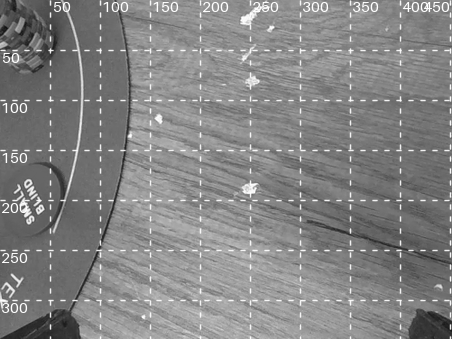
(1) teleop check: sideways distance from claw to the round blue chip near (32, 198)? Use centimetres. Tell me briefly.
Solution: Estimate: 14.3 centimeters left.
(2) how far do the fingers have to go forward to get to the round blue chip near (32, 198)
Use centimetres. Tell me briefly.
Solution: About 14.1 centimeters, forward only.
